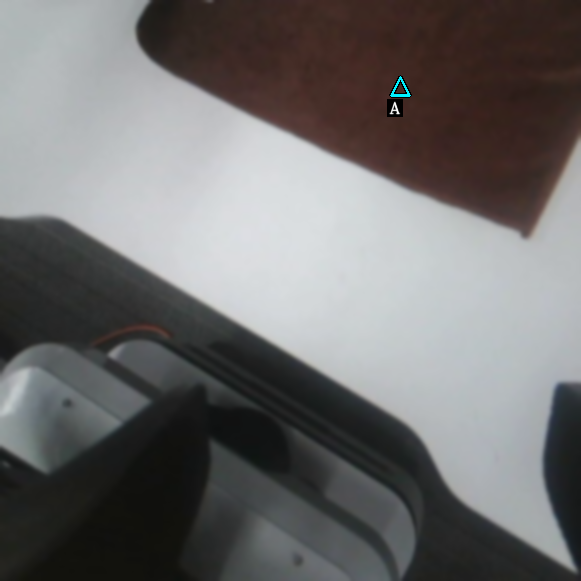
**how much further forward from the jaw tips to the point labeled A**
330 millimeters

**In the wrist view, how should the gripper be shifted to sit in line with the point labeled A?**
23 millimeters to the right, 41 millimeters up

